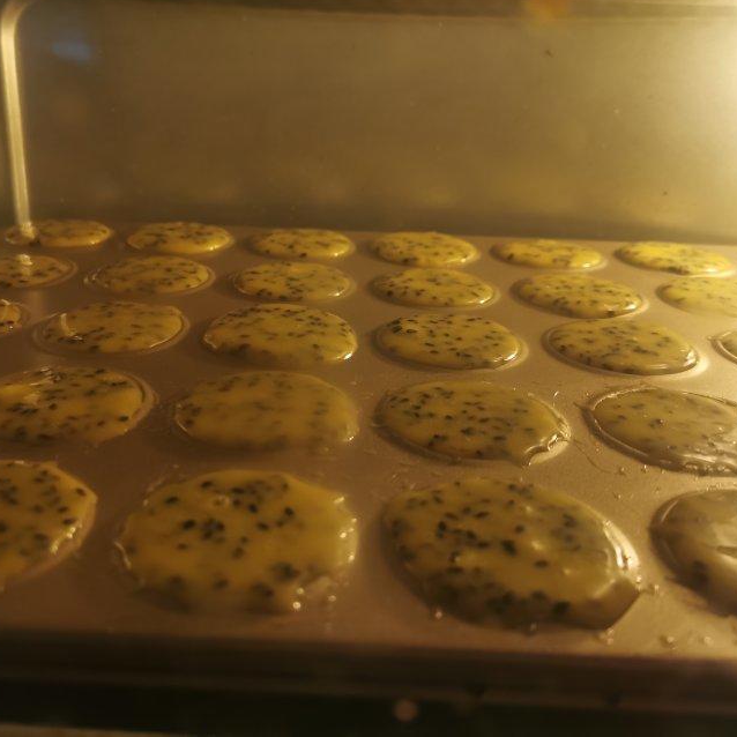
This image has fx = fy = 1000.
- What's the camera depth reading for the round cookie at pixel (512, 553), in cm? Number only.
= 17.0
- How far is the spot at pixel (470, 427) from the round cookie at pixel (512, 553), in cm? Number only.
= 4.2
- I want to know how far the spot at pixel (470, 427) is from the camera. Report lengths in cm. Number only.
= 20.7
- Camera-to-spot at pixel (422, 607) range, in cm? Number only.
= 16.0
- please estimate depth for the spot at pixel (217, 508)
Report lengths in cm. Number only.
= 17.9
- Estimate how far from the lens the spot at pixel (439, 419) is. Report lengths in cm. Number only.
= 21.0
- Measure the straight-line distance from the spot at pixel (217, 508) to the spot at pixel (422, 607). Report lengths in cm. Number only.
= 4.1
